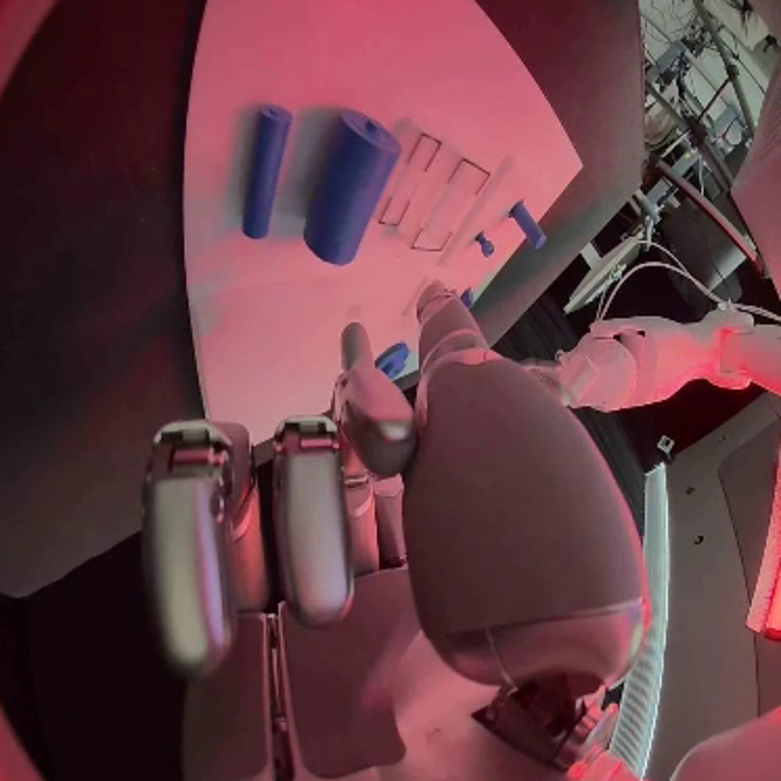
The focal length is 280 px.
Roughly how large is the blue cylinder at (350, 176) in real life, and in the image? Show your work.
Real span ≈ 6.2 cm
Endpoints: (316, 254), (374, 122)
Apparent span = √((374 - 316)² + (254 - 122)²) = 144 px
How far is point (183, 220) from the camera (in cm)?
9.4
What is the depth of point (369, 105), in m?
0.111
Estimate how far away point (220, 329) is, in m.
0.159
